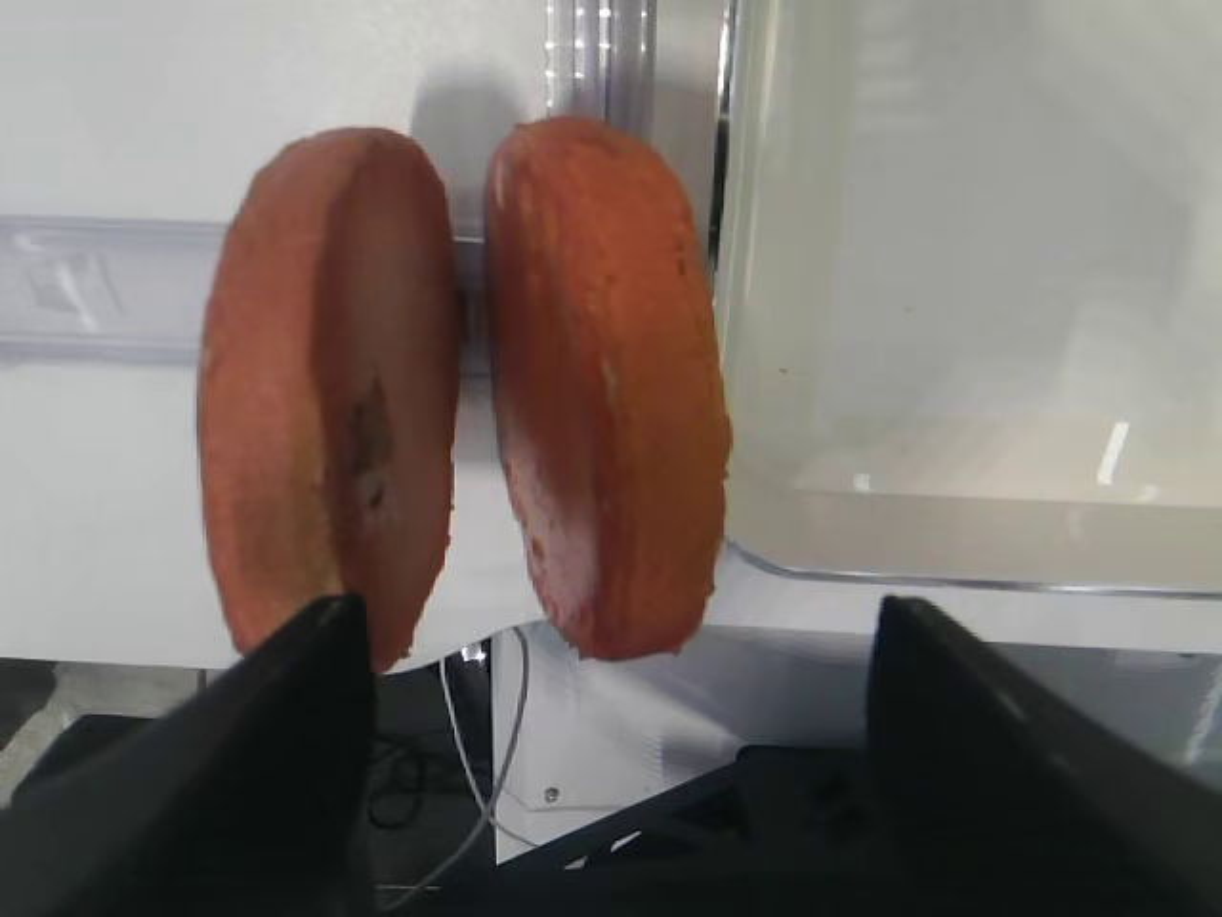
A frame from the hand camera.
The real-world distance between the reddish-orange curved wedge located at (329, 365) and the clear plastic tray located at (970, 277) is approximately 0.146 m.
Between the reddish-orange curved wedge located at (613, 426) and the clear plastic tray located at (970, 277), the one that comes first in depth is the reddish-orange curved wedge.
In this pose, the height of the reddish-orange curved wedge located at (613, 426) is 0.096 m.
